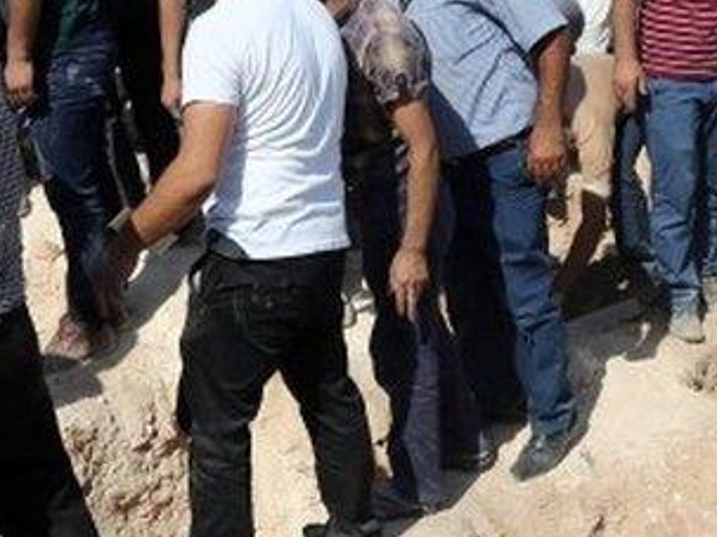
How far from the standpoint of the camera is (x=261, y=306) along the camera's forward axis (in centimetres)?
441

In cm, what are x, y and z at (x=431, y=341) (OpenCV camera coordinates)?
(24, 24, 521)

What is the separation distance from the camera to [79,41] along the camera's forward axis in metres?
5.69

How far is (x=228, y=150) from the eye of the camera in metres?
4.27

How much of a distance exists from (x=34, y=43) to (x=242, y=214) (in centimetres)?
160

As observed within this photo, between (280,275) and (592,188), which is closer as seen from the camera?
(280,275)

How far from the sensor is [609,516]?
5.82 meters

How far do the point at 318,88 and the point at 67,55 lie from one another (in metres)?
1.70

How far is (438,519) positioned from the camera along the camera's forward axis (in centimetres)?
547

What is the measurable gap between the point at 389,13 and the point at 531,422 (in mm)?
1773

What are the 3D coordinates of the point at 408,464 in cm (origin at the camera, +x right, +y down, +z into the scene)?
(17, 66, 542)

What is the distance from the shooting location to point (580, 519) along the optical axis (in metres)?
5.75

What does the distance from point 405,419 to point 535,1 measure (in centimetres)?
145

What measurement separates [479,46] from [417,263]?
800 mm

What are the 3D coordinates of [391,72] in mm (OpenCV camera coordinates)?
(99, -566, 4623)

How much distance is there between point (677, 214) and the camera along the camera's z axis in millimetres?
6104

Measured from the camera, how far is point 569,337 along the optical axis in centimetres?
659

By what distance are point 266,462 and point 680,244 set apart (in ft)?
6.14

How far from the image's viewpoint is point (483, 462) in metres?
5.72
